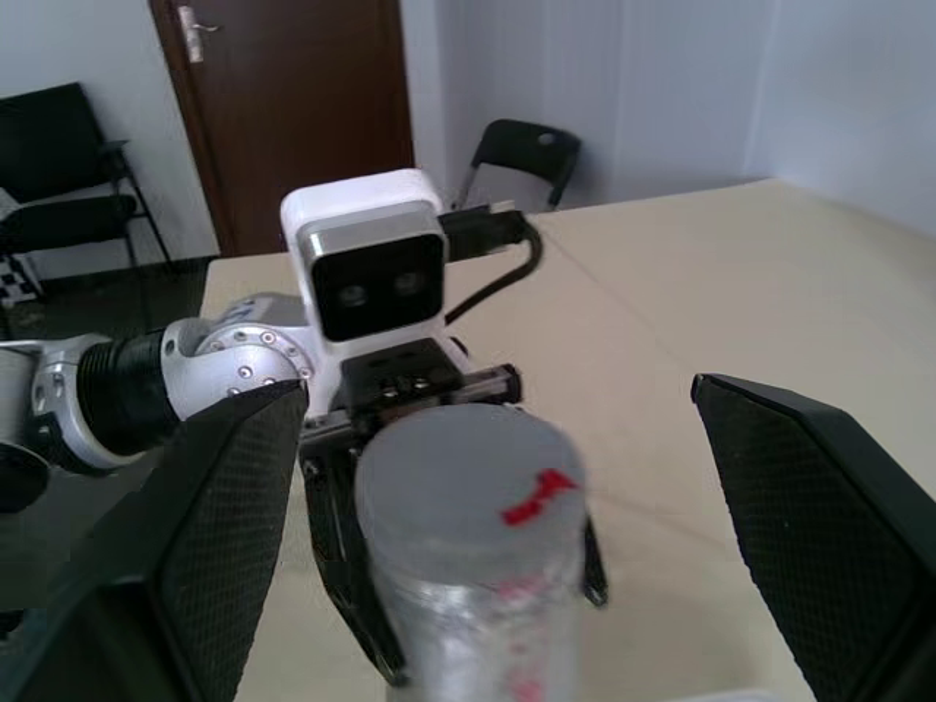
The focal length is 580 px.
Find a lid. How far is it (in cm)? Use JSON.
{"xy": [464, 506], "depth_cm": 10.8}
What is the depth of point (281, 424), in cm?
8.9
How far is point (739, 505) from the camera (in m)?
0.088
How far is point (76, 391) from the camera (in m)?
0.250
